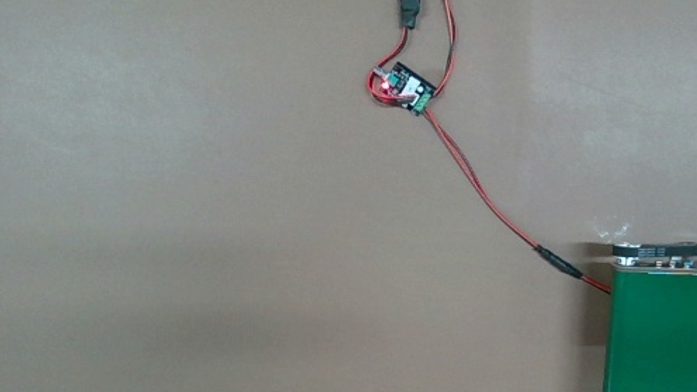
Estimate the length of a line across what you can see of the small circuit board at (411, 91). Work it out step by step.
Physical size ≈ 5.0 cm
Endpoints: (387, 75), (428, 102)
Size in the image = √((428 - 387)² + (102 - 75)²) = 49 px
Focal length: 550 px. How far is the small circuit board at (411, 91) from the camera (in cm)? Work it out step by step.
Depth = focal length × physical size / size in the image = 550 × 5.0 / 49 = 56.1 cm
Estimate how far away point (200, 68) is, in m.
0.56
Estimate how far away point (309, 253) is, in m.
0.59
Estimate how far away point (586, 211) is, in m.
0.59
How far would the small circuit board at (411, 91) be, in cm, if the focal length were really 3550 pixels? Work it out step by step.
Depth = focal length × physical size / size in the image = 3550 × 5.0 / 49 = 362.2 cm
